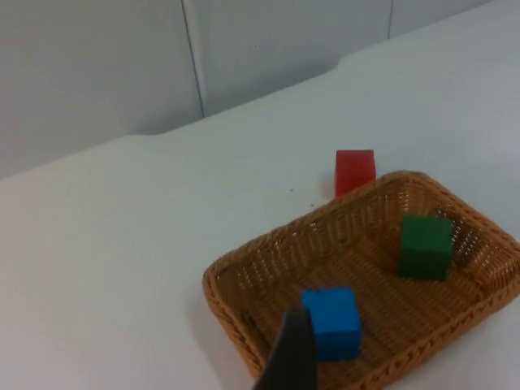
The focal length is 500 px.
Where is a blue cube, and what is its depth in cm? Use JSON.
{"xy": [331, 321], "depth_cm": 45.3}
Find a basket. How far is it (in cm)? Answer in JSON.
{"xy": [269, 243], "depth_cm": 52.8}
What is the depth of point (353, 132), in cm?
76.3
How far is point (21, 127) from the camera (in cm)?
69.9
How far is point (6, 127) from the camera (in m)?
0.69
